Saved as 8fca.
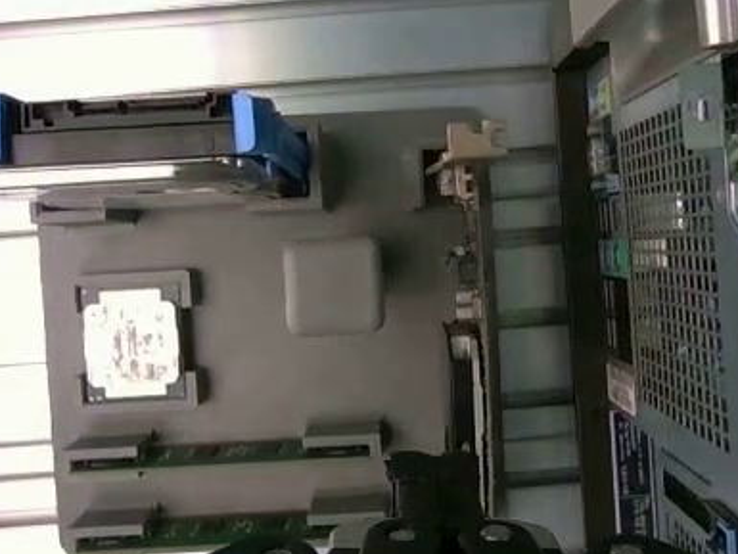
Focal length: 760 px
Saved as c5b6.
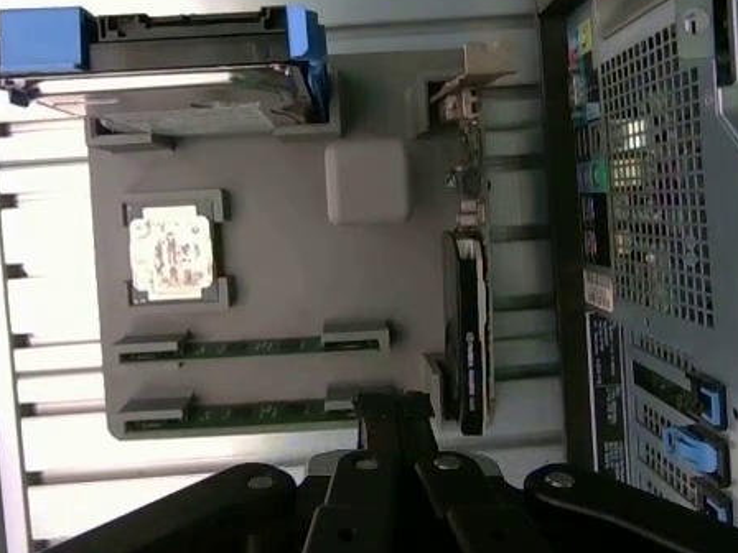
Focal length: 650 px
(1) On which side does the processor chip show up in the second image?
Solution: Left.
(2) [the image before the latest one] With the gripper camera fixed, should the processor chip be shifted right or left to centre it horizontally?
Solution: Right.
